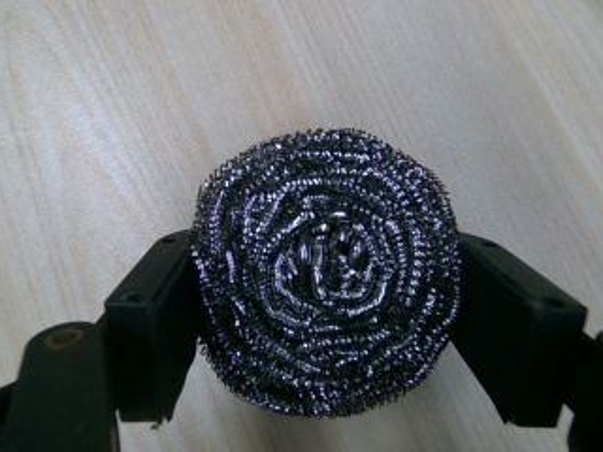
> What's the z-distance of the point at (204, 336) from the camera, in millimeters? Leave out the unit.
83
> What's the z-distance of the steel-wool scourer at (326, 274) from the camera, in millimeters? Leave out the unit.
78
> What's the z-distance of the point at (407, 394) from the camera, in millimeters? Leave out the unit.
115
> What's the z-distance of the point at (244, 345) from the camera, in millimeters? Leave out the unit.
81
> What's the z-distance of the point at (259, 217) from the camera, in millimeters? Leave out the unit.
78
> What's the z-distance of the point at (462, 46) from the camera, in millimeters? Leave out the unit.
119
